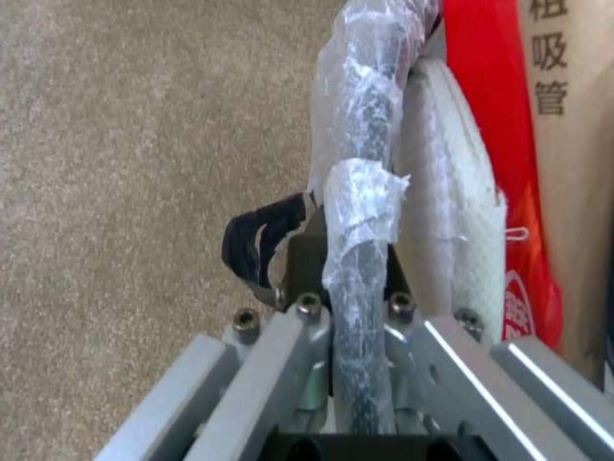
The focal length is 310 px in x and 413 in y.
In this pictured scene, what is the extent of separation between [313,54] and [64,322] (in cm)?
36.5

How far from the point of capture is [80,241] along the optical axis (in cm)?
29.8

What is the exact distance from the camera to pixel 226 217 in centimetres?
34.3

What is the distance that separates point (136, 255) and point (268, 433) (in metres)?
0.287

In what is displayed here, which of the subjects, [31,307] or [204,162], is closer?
[31,307]

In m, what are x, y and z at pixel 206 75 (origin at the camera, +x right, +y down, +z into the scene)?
(-0.118, -0.143, 0.376)

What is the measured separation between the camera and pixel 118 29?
0.359 m

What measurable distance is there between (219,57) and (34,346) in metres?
0.295

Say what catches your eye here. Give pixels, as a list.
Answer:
- bag liner (358, 210)

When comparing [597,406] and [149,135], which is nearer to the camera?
[597,406]

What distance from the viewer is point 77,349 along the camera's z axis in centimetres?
27.7

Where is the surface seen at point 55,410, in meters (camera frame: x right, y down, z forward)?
(-0.212, 0.113, 0.263)

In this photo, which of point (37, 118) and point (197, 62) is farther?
point (197, 62)

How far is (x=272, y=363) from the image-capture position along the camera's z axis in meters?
0.078

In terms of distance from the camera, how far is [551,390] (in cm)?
7.4

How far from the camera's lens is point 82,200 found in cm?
30.7

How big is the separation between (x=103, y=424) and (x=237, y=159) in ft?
0.761

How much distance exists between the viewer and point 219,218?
1.115 ft
